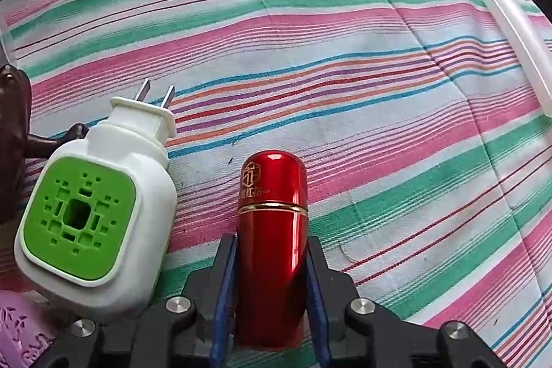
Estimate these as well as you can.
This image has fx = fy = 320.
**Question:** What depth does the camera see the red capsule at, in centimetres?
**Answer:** 10.6 cm.

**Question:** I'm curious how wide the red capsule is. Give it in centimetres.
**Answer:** 2.3 cm.

